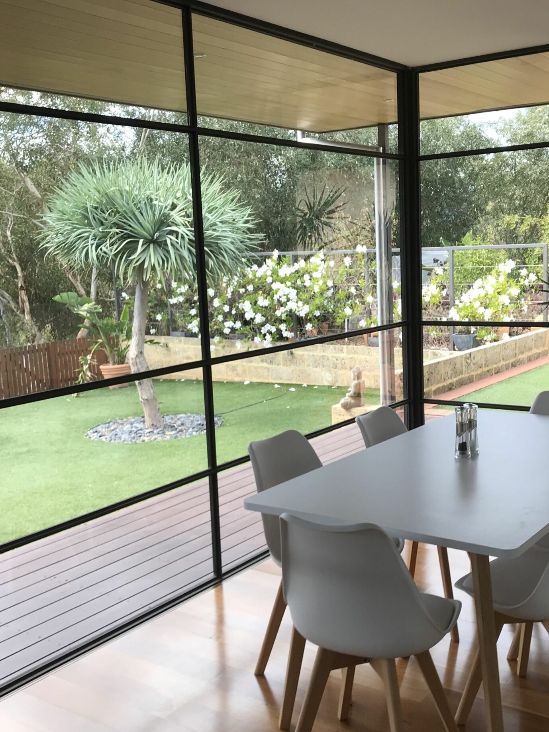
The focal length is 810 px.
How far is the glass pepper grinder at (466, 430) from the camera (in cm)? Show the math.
Edge pixels: (466, 402), (466, 456)
Physical size ~ 22.8 cm
Size in the image = 456 - 402 = 54 px
Depth = focal length * physical size / size in the image = 810 * 22.8 / 54 = 342.0 cm
